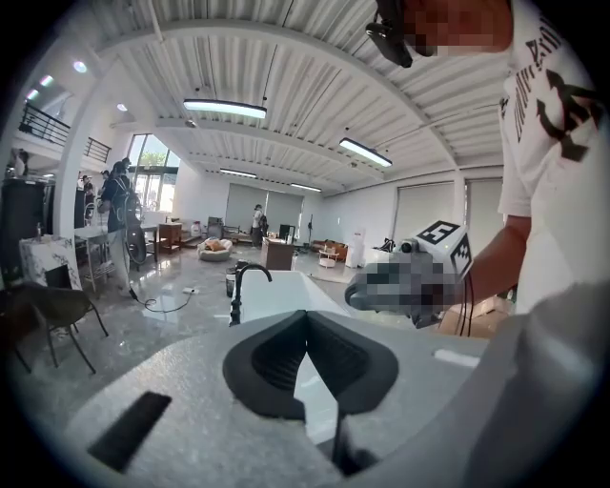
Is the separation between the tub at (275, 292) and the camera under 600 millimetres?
No
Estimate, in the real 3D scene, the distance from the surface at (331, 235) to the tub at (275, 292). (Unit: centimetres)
That's roughly 507.4 centimetres.
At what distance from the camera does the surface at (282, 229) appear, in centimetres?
584.5 centimetres from the camera.
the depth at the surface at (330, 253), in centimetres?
Estimated at 442.3 centimetres.
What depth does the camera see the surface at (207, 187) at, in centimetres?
The camera is 484.4 centimetres from the surface at (207, 187).
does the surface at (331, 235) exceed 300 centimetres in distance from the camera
Yes
